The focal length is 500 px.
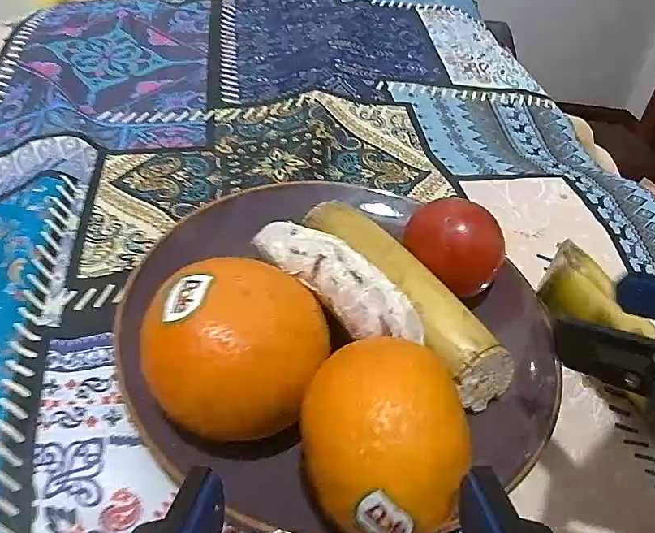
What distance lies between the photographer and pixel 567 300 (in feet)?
0.622

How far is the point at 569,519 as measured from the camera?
6.49 inches

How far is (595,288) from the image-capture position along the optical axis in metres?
0.185

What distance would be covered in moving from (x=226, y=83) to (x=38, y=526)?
0.348 m

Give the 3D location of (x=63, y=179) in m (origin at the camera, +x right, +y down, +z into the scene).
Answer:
(-0.155, -0.056, 0.264)

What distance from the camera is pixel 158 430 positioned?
164mm

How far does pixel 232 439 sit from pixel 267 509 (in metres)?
0.026

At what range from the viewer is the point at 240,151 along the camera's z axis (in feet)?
1.083

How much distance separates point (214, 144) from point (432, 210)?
0.175 metres

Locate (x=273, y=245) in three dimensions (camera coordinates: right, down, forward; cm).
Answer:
(-2.1, -0.8, 19.7)

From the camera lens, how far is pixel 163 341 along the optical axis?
14.8cm

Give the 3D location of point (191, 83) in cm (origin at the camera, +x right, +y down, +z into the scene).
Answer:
(-11.1, -15.5, 38.6)

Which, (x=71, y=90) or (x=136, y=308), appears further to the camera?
(x=71, y=90)

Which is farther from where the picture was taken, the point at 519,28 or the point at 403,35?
the point at 519,28

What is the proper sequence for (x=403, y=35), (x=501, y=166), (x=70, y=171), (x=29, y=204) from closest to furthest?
1. (x=29, y=204)
2. (x=70, y=171)
3. (x=501, y=166)
4. (x=403, y=35)

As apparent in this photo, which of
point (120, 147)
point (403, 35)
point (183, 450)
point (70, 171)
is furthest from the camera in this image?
point (403, 35)

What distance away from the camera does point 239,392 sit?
0.483 ft

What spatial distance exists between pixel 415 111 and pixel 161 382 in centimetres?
32.1

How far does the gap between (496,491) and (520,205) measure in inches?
10.18

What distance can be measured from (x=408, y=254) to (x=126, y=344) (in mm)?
122

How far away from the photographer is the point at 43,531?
0.137 meters

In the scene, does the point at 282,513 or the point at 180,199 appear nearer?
the point at 282,513

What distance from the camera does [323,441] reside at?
126 mm
